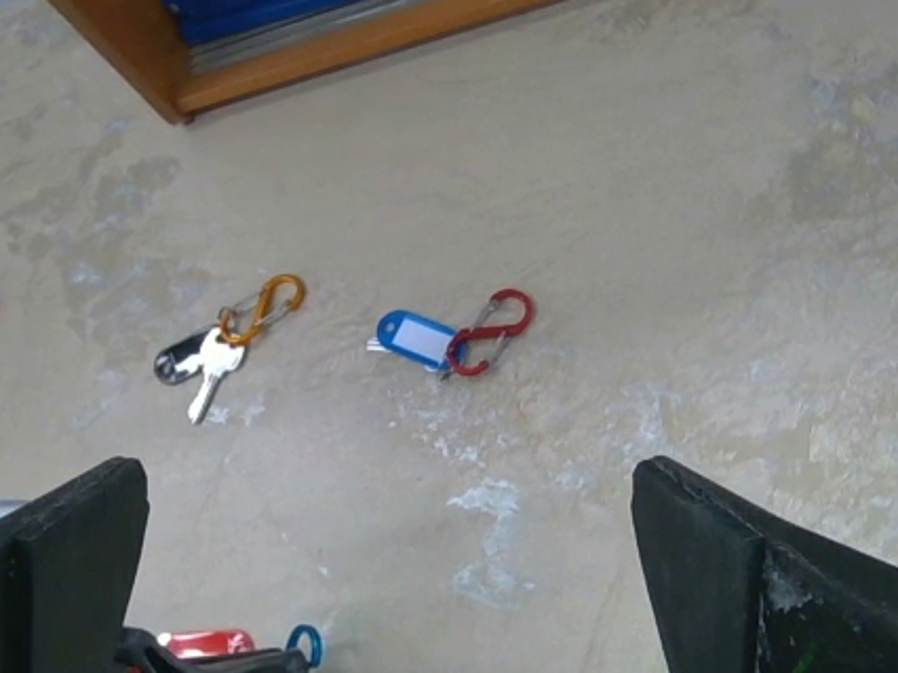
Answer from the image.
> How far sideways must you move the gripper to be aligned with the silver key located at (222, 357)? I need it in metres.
Should be 0.091 metres left.
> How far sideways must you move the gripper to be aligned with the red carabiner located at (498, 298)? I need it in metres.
Should be 0.054 metres right.
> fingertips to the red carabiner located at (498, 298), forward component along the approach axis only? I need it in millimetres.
Close to 212 millimetres.
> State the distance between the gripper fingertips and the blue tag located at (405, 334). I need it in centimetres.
27.4 centimetres from the fingertips.
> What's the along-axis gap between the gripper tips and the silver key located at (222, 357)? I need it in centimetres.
Looks like 21.4 centimetres.
